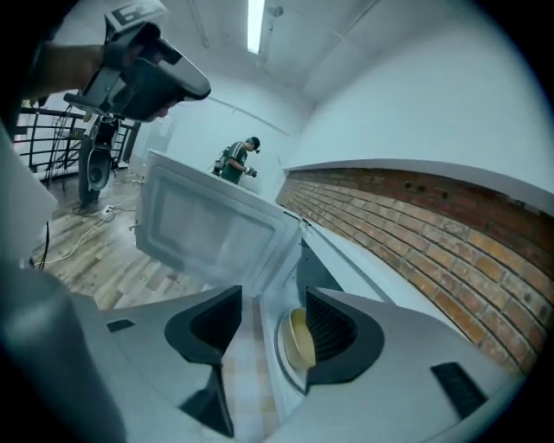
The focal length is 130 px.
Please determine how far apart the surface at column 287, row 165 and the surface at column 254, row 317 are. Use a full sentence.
Measured in 3D, the distance from the surface at column 287, row 165 to the surface at column 254, row 317 is 237.2 cm.
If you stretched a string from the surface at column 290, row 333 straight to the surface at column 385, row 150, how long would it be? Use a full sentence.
The direct distance between the surface at column 290, row 333 and the surface at column 385, row 150 works out to 83.0 cm.
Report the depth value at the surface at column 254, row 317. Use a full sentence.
From the viewpoint of this photo, the surface at column 254, row 317 is 27.1 cm away.
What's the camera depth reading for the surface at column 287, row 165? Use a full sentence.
The camera depth at the surface at column 287, row 165 is 226.5 cm.
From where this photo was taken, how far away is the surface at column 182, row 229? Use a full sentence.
Relative to the camera, the surface at column 182, row 229 sits at a depth of 24.1 cm.
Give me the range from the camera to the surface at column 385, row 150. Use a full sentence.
The picture puts the surface at column 385, row 150 at a depth of 49.4 cm.
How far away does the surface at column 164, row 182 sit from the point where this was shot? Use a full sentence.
The range from the camera to the surface at column 164, row 182 is 20.2 cm.
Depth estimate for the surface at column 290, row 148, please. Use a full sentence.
From the lens, the surface at column 290, row 148 is about 247.5 cm away.
